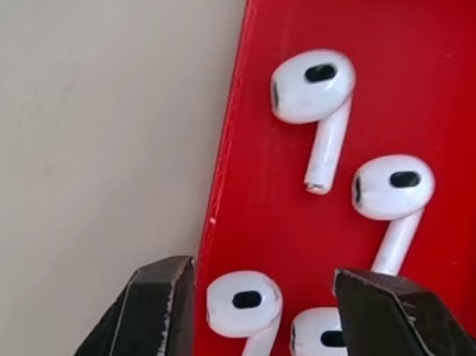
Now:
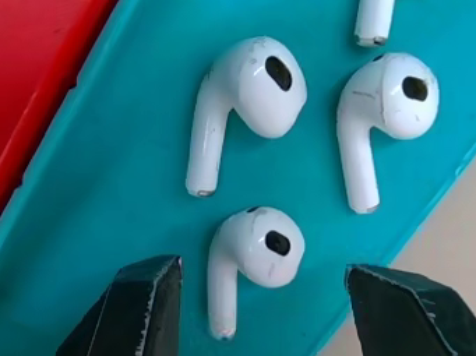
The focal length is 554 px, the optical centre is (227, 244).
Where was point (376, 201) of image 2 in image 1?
out of view
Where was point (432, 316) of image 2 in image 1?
on the gripper
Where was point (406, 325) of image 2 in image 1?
on the gripper
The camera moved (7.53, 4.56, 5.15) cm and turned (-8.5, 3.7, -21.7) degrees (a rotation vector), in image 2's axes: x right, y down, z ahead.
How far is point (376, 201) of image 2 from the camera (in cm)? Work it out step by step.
In image 1: out of view, so can't triangulate
Depth: about 12.0 cm
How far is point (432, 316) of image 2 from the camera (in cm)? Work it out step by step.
In image 1: it moves with the camera, so can't triangulate
Depth: about 7.5 cm
